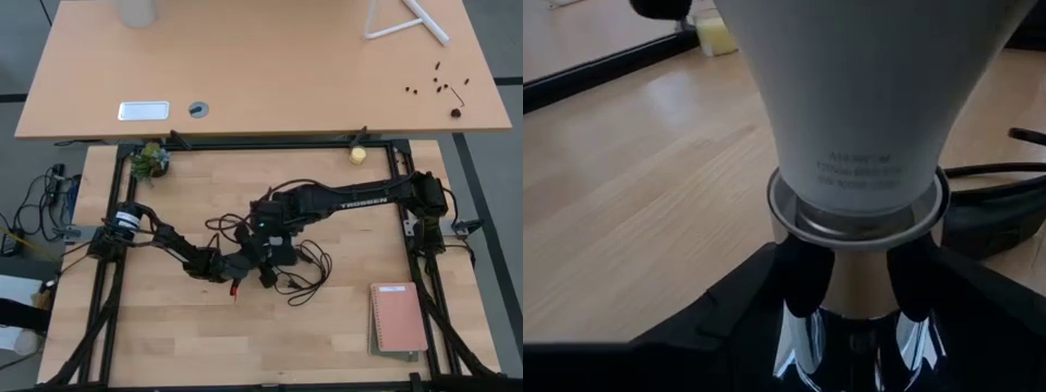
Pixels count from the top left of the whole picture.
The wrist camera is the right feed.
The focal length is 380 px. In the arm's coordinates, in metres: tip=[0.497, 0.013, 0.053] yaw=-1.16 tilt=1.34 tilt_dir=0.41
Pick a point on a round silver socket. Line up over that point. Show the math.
Round silver socket: at (859, 239)
Where the gripper would land: (848, 362)
Gap right in the picture ≈ -0.002 m
Gap up in the picture ≈ -0.022 m, ignoring height (the point only appears above the landing spot because of the viewpoint)
Picture right, in the arm's axes = (cos(yaw), sin(yaw)) = (cos(-1.16), sin(-1.16)) = (0.399, -0.917)
Picture up, in the arm's axes = (-sin(yaw), cos(yaw)) = (0.917, 0.399)
Move = gap right × picture right + gap up × picture up = -0.002 × (0.399, -0.917) + (-0.022) × (0.917, 0.399) = (-0.021, -0.007) m
Target = tip + move = (0.497, 0.013) + (-0.021, -0.007) = (0.476, 0.006) m
Distance to move = √((-0.021)² + (-0.007)²) = 0.022 m
Lined up before moving (within 0.02 m)? 0.022 ≥ 0.02, so no
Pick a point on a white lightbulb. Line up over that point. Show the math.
White lightbulb: at (851, 83)
Where the gripper would land: (848, 362)
Gap right in the picture ≈ -0.005 m
Gap up in the picture ≈ -0.029 m, ignoring height (the point only appears above the landing spot because of the viewpoint)
Picture right, in the arm's axes = (cos(yaw), sin(yaw)) = (cos(-1.16), sin(-1.16)) = (0.399, -0.917)
Picture up, in the arm's axes = (-sin(yaw), cos(yaw)) = (0.917, 0.399)
Move = gap right × picture right + gap up × picture up = -0.005 × (0.399, -0.917) + (-0.029) × (0.917, 0.399) = (-0.029, -0.007) m
Target = tip + move = (0.497, 0.013) + (-0.029, -0.007) = (0.468, 0.006) m
Distance to move = √((-0.029)² + (-0.007)²) = 0.030 m
Lined up before moving (within 0.02 m)? 0.030 ≥ 0.02, so no
